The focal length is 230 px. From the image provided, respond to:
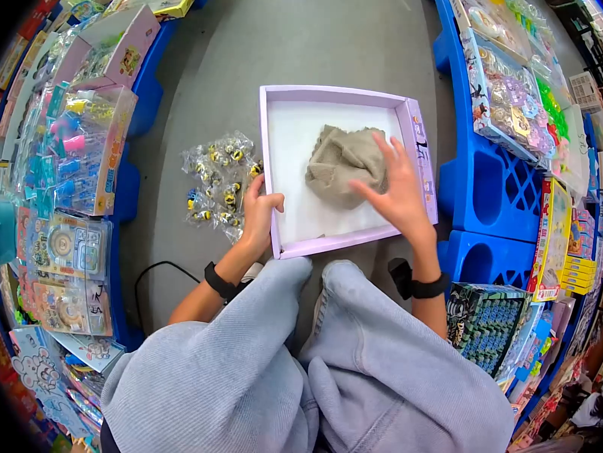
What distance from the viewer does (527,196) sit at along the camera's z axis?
35.3 centimetres

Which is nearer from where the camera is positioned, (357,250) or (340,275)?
(340,275)

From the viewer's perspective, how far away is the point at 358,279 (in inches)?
11.40

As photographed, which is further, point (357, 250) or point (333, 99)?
point (357, 250)

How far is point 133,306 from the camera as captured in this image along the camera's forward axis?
1.447 feet

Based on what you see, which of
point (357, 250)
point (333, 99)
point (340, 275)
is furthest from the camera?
point (357, 250)

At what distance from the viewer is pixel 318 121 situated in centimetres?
39.6

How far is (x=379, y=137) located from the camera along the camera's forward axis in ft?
0.989

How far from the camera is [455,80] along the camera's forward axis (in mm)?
344

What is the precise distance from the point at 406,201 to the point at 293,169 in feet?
0.651

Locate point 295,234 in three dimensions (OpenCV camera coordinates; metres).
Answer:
(-0.011, 0.013, 0.404)

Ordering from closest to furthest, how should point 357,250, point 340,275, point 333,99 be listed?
point 340,275 → point 333,99 → point 357,250

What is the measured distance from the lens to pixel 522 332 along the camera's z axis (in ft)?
1.129

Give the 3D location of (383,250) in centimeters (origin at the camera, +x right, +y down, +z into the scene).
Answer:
(17.2, 5.1, 47.0)

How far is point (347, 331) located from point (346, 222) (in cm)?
19.9

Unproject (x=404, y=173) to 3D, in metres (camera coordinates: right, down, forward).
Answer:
(0.139, -0.072, 0.288)

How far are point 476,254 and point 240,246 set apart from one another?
504mm

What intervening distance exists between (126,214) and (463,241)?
0.653 meters

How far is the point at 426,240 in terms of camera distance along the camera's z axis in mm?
271

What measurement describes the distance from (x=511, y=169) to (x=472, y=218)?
7.31 inches

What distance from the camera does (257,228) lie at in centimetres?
32.4

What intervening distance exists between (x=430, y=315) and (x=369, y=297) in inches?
4.98
